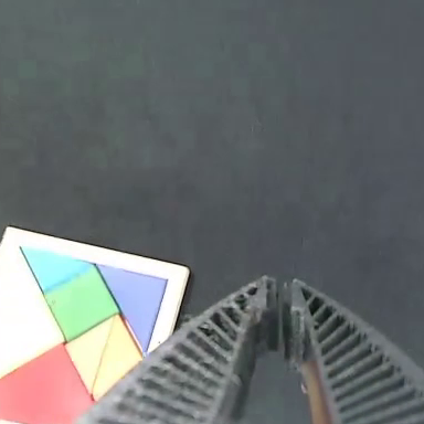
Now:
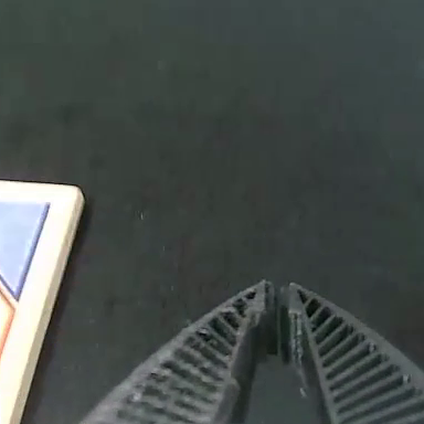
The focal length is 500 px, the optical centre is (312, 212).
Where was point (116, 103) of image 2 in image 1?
[217, 191]
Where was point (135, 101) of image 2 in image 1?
[231, 190]
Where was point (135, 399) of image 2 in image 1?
on the gripper
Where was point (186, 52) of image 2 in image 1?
[273, 146]
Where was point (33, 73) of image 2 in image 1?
[156, 155]
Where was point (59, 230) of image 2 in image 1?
[173, 302]
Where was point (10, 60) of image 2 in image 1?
[139, 139]
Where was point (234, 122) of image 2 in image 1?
[303, 219]
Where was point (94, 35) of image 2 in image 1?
[203, 120]
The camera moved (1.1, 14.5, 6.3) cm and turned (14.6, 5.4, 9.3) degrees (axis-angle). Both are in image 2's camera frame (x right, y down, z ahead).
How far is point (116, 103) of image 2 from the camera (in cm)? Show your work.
Same point in image 1: (217, 191)
Lens distortion: small
Corrected for the turn = (217, 191) rotated by (-14.6, -5.4, -9.3) degrees = (172, 341)
Shift in y = 341 − 103 = 238 px
Pixels from centre = 341 − 212 = 129 px
Depth = (focal length × move down − pixels from centre × move ahead) ÷ shift = (500 × 14.5 − 129 × 6.3) ÷ 238 = (7250 − 812.7) ÷ 238 = 6437.3 ÷ 238 = 27.0 cm
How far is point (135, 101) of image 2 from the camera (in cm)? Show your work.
Same point in image 1: (231, 190)
Lens distortion: small
Corrected for the turn = (231, 190) rotated by (-14.6, -5.4, -9.3) degrees = (187, 338)
Shift in y = 338 − 101 = 237 px
Pixels from centre = 338 − 212 = 126 px
Depth = (focal length × move down − pixels from centre × move ahead) ÷ shift = (500 × 14.5 − 126 × 6.3) ÷ 237 = (7250 − 793.8) ÷ 237 = 6456.2 ÷ 237 = 27.2 cm
